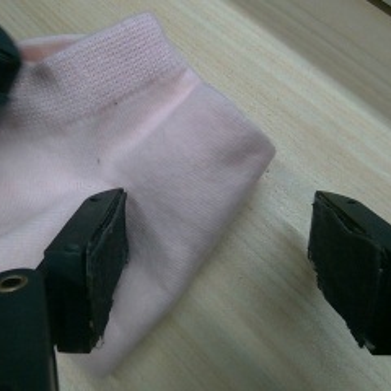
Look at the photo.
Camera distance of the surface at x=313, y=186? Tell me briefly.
Estimated at 12.2 cm.
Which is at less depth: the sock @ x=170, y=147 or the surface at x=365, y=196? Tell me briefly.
It's the sock @ x=170, y=147.
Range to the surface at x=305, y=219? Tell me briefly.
The surface at x=305, y=219 sits about 11.8 cm away.
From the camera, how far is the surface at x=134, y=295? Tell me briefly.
It's about 9.3 cm away.
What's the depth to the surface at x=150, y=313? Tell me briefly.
Close to 9.6 cm.
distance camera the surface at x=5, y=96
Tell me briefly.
The surface at x=5, y=96 sits about 8.3 cm away.
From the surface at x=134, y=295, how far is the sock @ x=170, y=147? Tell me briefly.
Around 4.1 cm, point to point.
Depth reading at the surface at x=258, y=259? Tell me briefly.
That's 11.4 cm.
